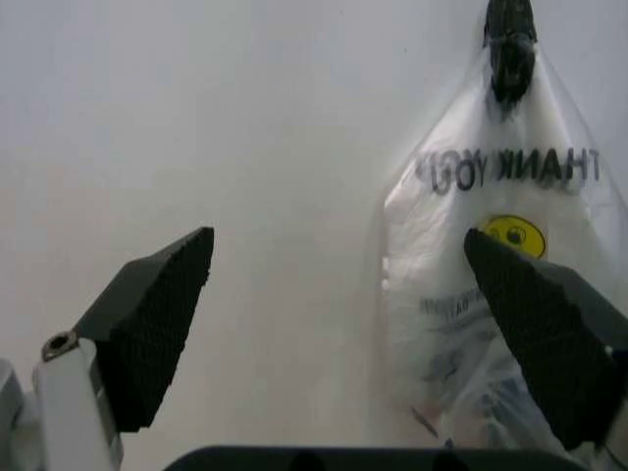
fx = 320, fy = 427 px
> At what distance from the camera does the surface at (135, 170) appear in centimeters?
~41.0 centimeters
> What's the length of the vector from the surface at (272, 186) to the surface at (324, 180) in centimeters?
~7.1 centimeters
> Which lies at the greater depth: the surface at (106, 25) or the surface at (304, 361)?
the surface at (304, 361)
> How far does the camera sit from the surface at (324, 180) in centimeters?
~43.1 centimeters
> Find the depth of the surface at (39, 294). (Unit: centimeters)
~43.3 centimeters
